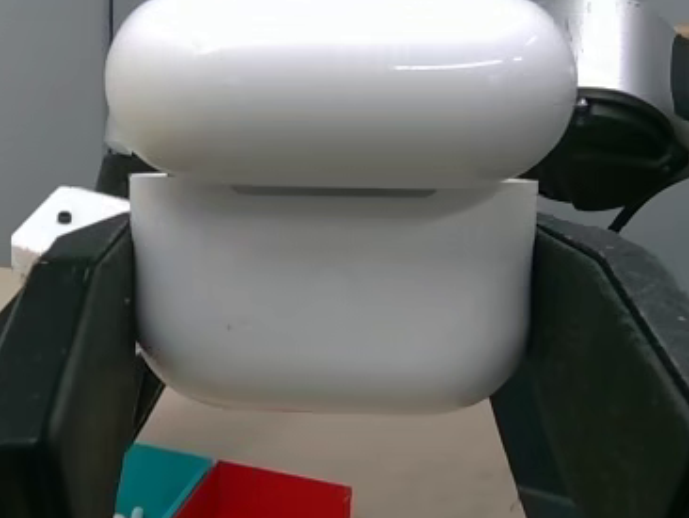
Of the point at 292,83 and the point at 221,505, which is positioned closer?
the point at 292,83

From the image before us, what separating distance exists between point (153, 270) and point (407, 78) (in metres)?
0.038

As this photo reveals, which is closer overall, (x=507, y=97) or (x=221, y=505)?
(x=507, y=97)

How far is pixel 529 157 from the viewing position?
82 mm

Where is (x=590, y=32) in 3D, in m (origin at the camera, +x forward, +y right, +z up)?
(0.304, 0.098, 0.091)

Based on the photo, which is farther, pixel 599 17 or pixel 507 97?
pixel 599 17

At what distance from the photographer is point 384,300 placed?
9.0 centimetres

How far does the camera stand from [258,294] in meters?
0.089

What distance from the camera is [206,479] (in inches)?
13.88

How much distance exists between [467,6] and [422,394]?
0.045m

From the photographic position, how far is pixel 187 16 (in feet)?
0.247

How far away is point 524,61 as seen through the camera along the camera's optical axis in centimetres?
7.7

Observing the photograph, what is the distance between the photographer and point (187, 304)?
0.089m

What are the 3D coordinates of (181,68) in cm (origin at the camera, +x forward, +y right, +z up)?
(7.4, -1.7, 2.0)

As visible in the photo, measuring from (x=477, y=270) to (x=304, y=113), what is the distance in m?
0.029

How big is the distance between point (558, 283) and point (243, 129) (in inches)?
1.59

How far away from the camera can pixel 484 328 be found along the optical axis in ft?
0.298

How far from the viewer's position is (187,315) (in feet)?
0.291

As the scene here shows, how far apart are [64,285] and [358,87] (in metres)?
0.036

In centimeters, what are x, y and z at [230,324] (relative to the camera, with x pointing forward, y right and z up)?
(8.9, -1.4, -0.8)

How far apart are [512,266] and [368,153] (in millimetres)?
24
